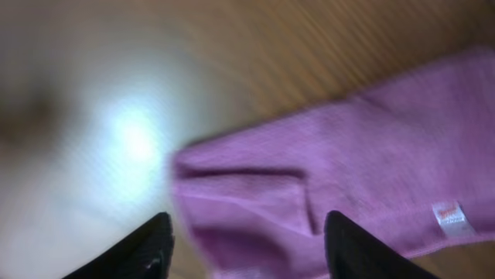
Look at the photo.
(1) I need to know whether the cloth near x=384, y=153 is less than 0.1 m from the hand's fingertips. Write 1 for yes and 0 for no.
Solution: 0
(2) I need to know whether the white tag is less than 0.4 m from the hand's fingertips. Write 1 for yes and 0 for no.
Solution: 1
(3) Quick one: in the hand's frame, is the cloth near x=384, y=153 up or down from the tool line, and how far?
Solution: 0.039 m down
